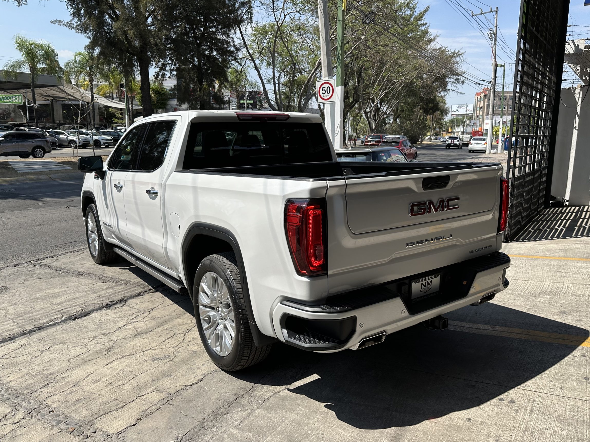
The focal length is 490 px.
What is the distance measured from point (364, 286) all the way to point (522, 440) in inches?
49.4

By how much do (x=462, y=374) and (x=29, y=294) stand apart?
468 centimetres

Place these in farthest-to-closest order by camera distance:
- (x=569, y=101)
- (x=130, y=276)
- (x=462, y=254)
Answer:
(x=569, y=101)
(x=130, y=276)
(x=462, y=254)

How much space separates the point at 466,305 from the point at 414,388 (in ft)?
2.34

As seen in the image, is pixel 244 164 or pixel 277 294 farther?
pixel 244 164

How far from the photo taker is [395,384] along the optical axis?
3571 mm

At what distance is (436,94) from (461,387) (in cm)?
6279

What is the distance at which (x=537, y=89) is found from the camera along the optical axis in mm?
9621

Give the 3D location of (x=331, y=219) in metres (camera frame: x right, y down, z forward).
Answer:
(0.21, -0.01, 2.85)

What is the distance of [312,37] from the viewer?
30.6 m

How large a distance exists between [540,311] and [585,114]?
8.74m

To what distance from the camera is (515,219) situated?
28.3 feet

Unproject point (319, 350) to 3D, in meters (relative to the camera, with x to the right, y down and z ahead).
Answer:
(0.15, 0.76, 2.91)

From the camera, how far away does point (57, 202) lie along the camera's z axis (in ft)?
42.7

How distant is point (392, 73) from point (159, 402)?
44020mm

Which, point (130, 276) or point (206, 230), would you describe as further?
point (130, 276)

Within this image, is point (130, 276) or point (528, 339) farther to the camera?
point (130, 276)

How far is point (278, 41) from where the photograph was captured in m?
31.3

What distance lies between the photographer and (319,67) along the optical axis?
2838cm

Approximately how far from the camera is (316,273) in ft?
9.44

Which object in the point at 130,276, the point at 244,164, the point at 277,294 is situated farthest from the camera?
the point at 130,276

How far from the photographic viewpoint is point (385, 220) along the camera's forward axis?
10.1ft

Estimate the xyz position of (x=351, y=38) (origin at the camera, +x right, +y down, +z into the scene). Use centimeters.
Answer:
(372, -1201, 3235)
